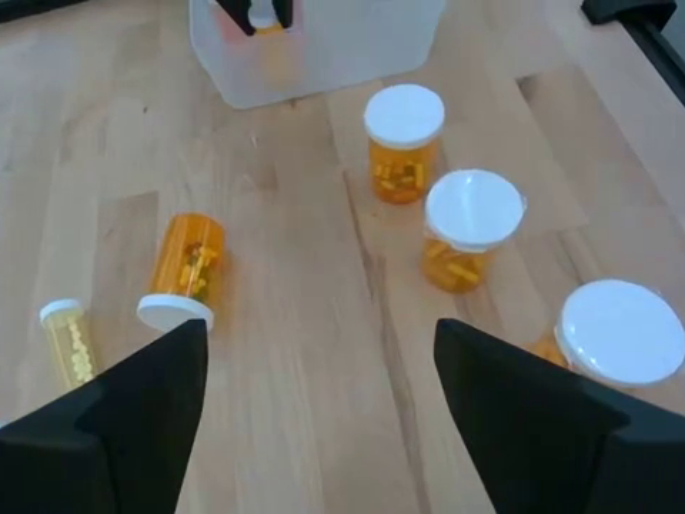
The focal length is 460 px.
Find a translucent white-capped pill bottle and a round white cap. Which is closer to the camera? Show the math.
Translucent white-capped pill bottle: at (475, 204), depth ~ 22.6 cm
Round white cap: at (403, 113), depth ~ 26.2 cm
Comparison: 22.6 < 26.2
Closer: translucent white-capped pill bottle
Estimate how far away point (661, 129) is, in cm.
30.2
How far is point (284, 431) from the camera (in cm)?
25.6
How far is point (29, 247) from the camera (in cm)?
35.1
